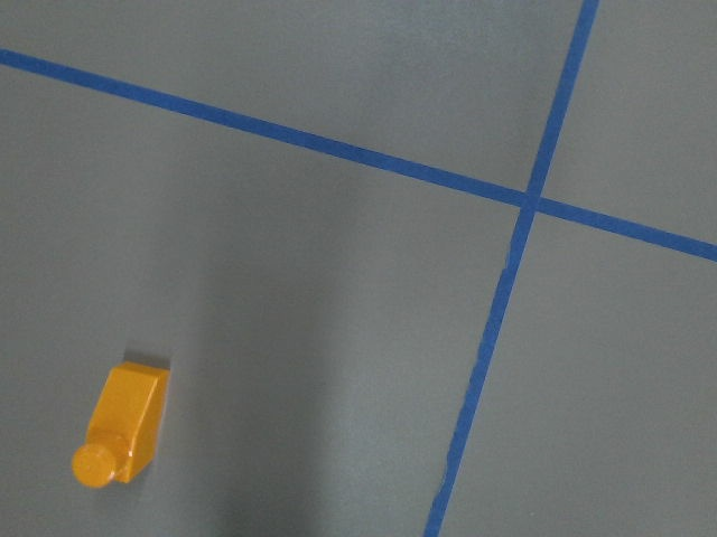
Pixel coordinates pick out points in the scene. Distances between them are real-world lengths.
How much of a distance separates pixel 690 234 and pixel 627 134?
77 mm

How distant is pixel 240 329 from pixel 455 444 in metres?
0.164

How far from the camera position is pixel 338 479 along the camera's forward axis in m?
0.351

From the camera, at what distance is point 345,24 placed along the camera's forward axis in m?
0.336

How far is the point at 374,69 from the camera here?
1.105 ft

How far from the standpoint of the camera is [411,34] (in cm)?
33.5

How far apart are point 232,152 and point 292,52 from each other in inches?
3.01

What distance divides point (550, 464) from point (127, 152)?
35.1 centimetres

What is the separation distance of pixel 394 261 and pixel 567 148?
0.439ft

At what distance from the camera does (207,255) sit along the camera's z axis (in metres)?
0.345

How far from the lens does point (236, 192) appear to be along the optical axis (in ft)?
1.124

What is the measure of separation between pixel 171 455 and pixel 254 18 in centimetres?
29.7

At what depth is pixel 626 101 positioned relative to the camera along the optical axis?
1.096ft

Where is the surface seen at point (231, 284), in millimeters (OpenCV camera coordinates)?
(-86, 12, 346)

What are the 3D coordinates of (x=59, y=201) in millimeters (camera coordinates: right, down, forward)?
(-200, -43, 345)

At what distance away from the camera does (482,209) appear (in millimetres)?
339

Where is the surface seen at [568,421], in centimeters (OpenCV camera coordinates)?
(13.9, 10.3, 34.5)

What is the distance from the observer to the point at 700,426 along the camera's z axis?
1.127 feet
